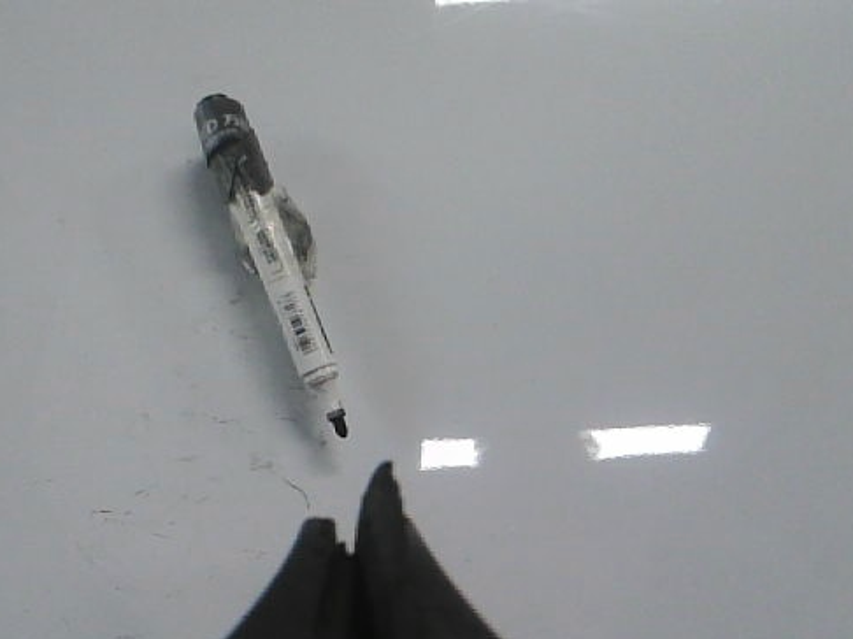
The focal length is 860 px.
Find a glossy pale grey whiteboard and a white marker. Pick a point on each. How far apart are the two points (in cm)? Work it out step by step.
Glossy pale grey whiteboard: pixel (615, 211), depth ≈ 34.5 cm
White marker: pixel (272, 229), depth ≈ 31.8 cm
Difference across the image ≈ 13.4 cm
Depth difference = 34.5 − 31.8 = 2.7 cm
Total distance = √(difference across the image² + depth difference²) = √(13.4² + 2.7²) = 13.7 cm
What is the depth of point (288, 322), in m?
0.31
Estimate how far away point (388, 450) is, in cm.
33.1
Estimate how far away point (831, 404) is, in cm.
33.2
